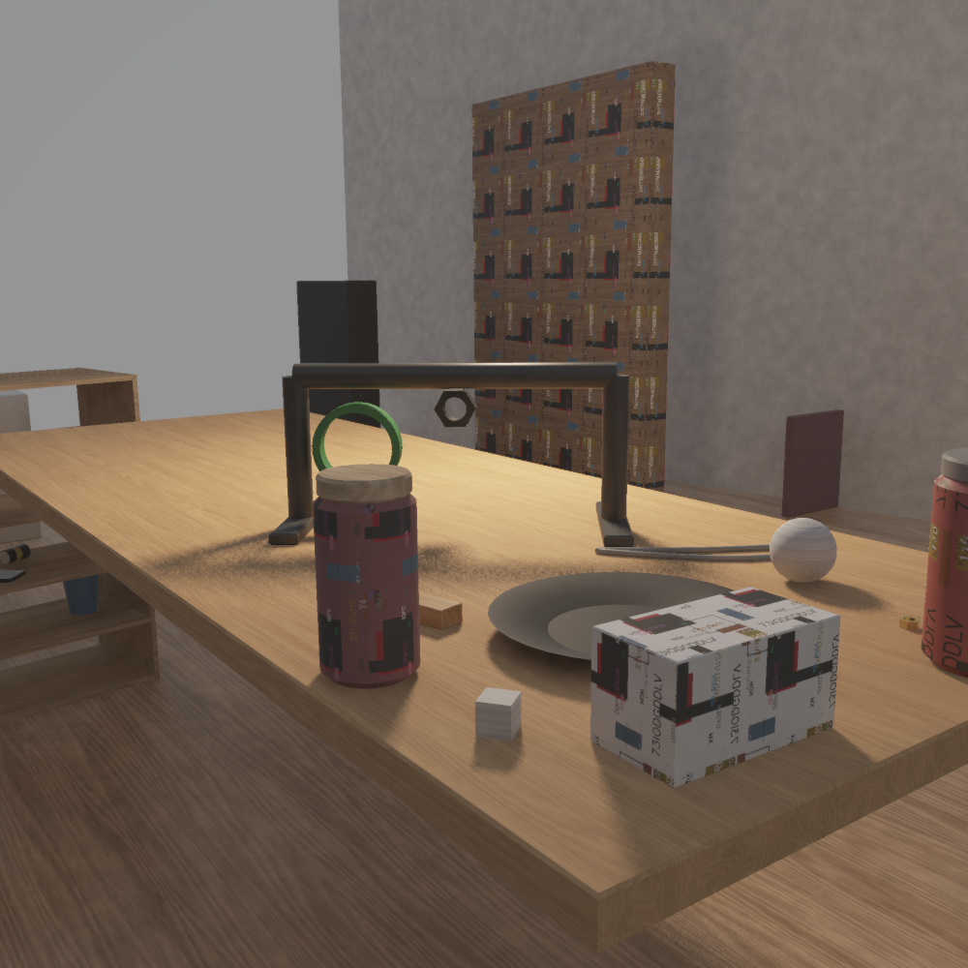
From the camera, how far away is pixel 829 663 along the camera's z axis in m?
0.599

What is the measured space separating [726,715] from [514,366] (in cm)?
57.3

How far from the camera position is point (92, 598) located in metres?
2.396

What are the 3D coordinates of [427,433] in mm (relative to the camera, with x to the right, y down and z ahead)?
(-319, -286, 5771)

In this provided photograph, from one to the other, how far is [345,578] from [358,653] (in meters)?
0.051

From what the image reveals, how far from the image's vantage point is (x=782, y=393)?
13.759ft

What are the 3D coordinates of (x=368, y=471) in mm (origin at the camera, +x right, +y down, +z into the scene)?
(-76, -8, 677)

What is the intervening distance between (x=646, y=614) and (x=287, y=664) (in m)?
0.266

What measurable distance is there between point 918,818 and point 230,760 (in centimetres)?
126.0

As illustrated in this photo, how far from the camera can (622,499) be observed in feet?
3.547

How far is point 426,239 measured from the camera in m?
5.543

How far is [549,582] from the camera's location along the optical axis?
2.788ft

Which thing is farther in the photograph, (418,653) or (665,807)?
(418,653)

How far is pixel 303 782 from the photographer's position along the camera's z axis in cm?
190.1

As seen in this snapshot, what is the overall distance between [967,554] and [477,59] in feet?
16.186

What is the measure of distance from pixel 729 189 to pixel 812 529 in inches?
143.73

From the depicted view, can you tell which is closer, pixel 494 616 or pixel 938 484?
pixel 938 484

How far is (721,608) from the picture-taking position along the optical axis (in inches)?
24.06

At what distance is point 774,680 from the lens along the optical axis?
57.3cm

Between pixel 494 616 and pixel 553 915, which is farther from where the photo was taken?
pixel 494 616

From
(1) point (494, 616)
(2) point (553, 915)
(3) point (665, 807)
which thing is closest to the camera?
(2) point (553, 915)

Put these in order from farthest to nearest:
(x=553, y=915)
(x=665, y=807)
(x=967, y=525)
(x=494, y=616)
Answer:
(x=494, y=616) > (x=967, y=525) > (x=665, y=807) > (x=553, y=915)

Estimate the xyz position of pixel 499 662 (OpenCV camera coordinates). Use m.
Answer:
(0.011, 0.126, 0.720)
